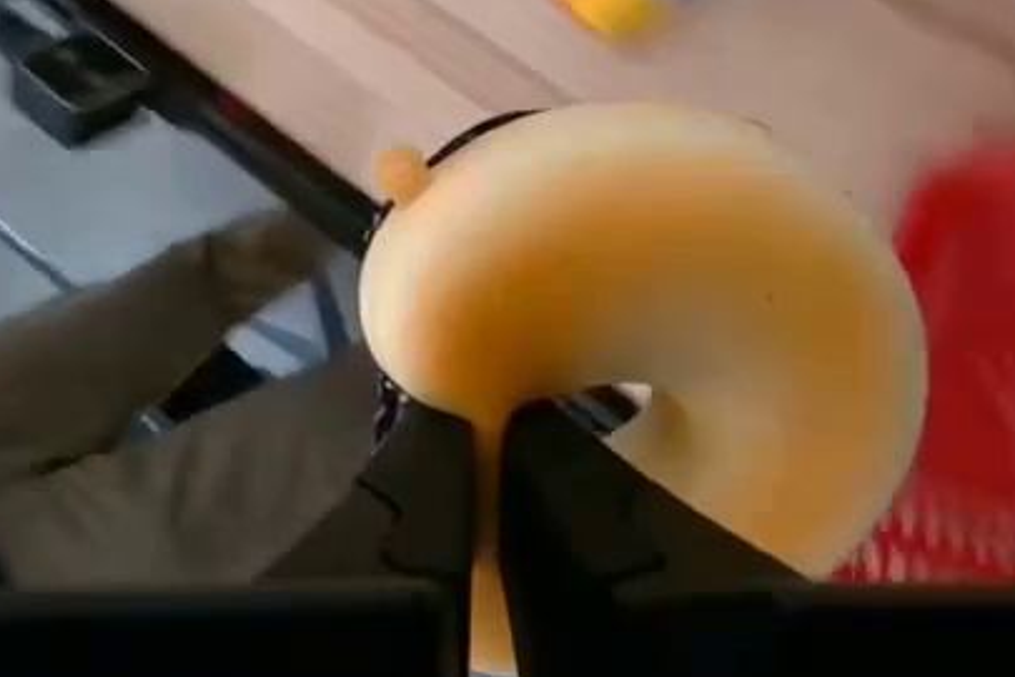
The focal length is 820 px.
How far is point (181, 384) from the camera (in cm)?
97.9
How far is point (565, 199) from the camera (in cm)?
9.2
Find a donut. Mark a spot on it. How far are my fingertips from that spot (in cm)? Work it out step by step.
Where the fingertips would meet: at (487, 414), depth ≈ 10.9 cm
Donut: at (650, 342), depth ≈ 9.6 cm
Ahead = object depth - fingertip depth = 9.6 - 10.9 = -1.3 cm
Right of the fingertips ≈ 1.8 cm
Down from the fingertips ≈ -1.1 cm
Straight-line distance = √(ahead² + right² + down²) = √((-1.3)² + 1.8² + (-1.1)²) = 2.5 cm
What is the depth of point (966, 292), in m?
0.23
